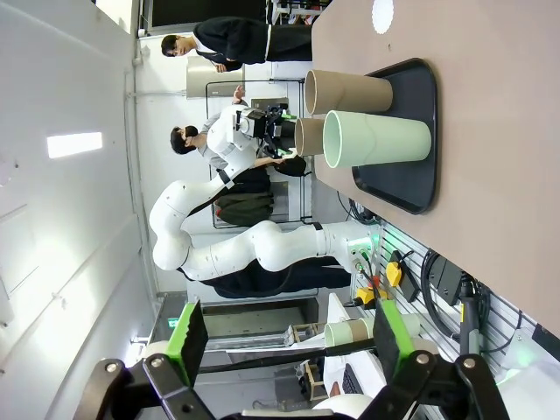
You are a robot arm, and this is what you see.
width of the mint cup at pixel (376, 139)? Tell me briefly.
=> Width-wise, the mint cup at pixel (376, 139) comes in at 7.2 cm.
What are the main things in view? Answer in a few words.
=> Cups, black tray, table, robot arm, two people, gripper
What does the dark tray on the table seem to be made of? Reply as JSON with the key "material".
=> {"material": "plastic"}
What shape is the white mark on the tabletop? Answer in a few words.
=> Roughly round or oval
